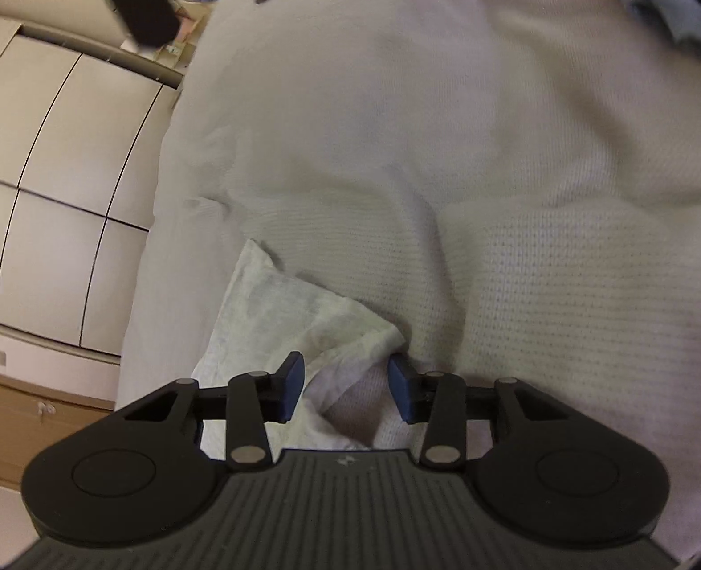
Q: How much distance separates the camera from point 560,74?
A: ~10.3 cm.
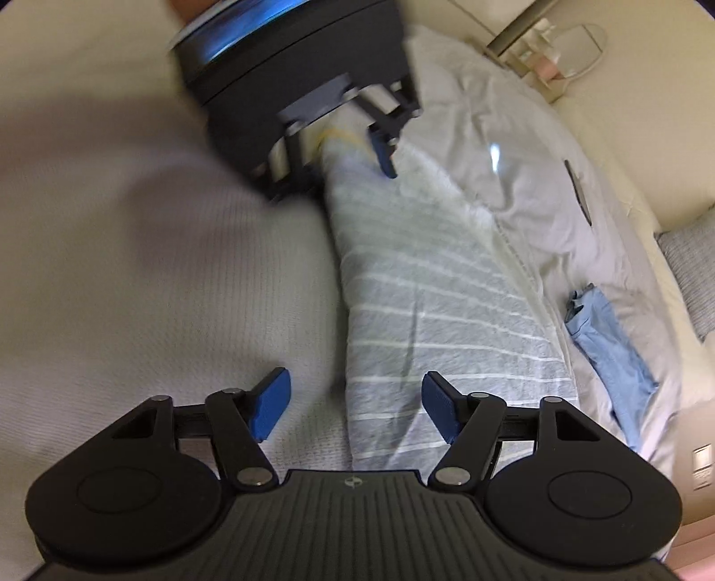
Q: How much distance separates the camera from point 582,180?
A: ~62.8 cm.
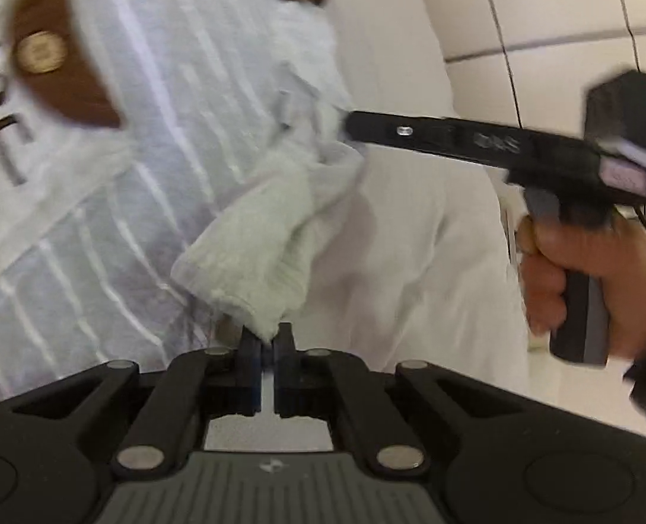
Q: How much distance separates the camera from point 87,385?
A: ~8.1 cm.
